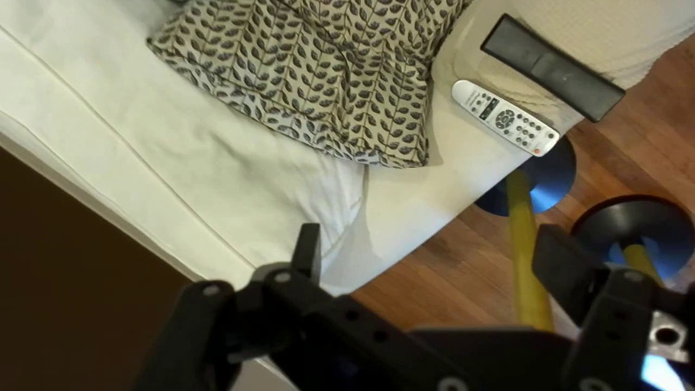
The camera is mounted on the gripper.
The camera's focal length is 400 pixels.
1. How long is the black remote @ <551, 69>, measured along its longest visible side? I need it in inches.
Approx. 7.4 in.
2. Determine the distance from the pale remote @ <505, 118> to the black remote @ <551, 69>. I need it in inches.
Approx. 3.3 in.
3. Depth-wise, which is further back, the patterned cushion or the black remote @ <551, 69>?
The patterned cushion.
